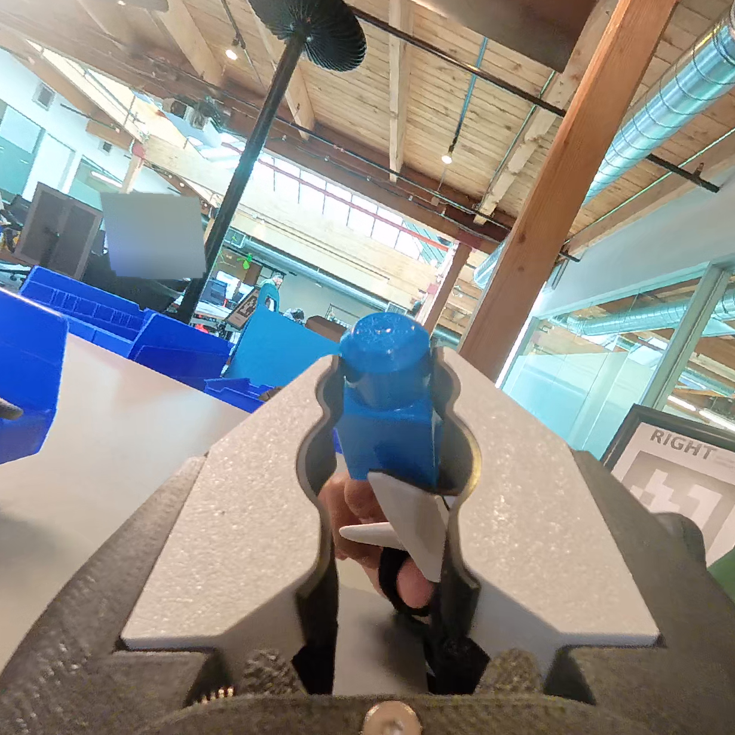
- If you measured from the camera, would the round cap at 387,397 or the grey tabletop at 77,456 be closer? Answer in a sentence.
- In this photo, of the round cap at 387,397 and the grey tabletop at 77,456, the one closer to the camera is the round cap.
- If you measured from the camera, would the point at 496,175 or the point at 550,196 be closer? Answer in a sentence.
- In this photo, of the point at 496,175 and the point at 550,196, the one closer to the camera is the point at 550,196.
- If you measured from the camera, would the point at 471,17 or the point at 415,412 be closer? Answer in a sentence.
- In this photo, of the point at 471,17 and the point at 415,412, the one closer to the camera is the point at 415,412.
- If you measured from the camera, would the point at 294,51 or the point at 315,445 be closer? Answer in a sentence.
- In this photo, of the point at 294,51 and the point at 315,445, the one closer to the camera is the point at 315,445.
- Estimate the distance from the camera to the point at 370,66. Answer in a sentence.
- From the viewpoint of this photo, the point at 370,66 is 15 feet away.
- What distance is there between the round cap at 387,397 and the grey tabletop at 77,456? Answer in a sentence.
- Between the round cap at 387,397 and the grey tabletop at 77,456, the distance is 1 foot.
